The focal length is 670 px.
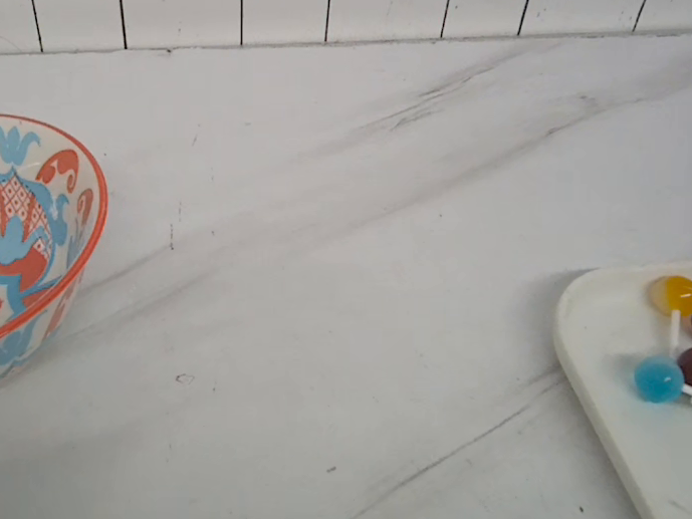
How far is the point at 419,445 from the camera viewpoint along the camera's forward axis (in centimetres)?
23.0

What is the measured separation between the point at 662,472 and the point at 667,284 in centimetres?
7.3

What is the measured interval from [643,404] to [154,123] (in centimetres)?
22.9

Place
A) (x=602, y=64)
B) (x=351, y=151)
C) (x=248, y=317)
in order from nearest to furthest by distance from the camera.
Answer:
(x=248, y=317)
(x=351, y=151)
(x=602, y=64)

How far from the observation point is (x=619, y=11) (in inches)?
18.56

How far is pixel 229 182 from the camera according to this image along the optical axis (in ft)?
1.000

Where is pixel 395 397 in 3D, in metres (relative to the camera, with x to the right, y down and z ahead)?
(0.014, 0.042, 0.241)

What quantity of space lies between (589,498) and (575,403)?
3.2 cm

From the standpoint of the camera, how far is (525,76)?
0.393 meters

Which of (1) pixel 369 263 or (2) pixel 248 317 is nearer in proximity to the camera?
(2) pixel 248 317

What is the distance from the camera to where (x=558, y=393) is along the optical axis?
25.2cm

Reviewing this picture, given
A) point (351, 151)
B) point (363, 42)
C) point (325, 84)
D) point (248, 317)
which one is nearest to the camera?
point (248, 317)

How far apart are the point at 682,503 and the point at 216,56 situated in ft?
0.934

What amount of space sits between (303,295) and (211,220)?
0.177 ft

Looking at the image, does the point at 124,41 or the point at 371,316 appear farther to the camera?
the point at 124,41

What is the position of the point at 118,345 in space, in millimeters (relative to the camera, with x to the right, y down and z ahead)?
(-82, 29, 235)

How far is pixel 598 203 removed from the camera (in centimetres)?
32.4

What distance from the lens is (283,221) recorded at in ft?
0.955

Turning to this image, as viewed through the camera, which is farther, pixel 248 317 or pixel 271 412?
pixel 248 317

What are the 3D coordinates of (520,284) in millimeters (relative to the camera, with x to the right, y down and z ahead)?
(63, 8, 284)

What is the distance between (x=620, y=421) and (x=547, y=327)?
39 mm

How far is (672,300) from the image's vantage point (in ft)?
0.913

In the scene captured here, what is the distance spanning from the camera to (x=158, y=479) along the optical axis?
206 mm
